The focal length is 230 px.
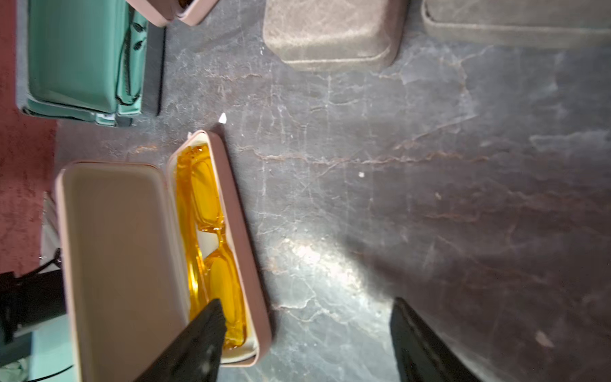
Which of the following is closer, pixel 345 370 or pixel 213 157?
pixel 345 370

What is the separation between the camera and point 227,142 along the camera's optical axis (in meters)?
0.188

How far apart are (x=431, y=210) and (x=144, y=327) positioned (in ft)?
0.674

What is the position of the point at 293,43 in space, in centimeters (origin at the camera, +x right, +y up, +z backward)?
(-0.6, 6.7, -10.9)

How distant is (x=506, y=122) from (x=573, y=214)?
0.130 feet

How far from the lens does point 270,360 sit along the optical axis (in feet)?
0.555

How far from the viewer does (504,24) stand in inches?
3.18

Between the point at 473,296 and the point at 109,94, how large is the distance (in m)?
0.362

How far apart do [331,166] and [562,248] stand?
10.2cm

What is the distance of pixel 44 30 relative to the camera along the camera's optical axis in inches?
8.06

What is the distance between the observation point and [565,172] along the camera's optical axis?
0.281 feet

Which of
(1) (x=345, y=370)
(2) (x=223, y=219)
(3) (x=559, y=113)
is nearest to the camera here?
(3) (x=559, y=113)

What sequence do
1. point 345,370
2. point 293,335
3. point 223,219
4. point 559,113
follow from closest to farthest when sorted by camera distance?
1. point 559,113
2. point 345,370
3. point 293,335
4. point 223,219

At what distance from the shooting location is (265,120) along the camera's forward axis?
0.164m

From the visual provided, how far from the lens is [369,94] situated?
12.4cm

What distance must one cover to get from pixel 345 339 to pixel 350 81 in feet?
0.458

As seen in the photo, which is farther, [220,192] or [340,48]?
[220,192]

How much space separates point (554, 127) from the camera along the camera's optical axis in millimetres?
87

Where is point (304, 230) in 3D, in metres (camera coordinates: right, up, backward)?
(-0.001, -0.024, -0.149)

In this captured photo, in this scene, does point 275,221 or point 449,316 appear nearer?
point 449,316

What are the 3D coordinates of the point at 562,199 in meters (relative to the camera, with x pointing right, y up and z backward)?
(0.097, -0.003, -0.086)

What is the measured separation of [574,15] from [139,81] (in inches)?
12.35

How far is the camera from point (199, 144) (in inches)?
7.54
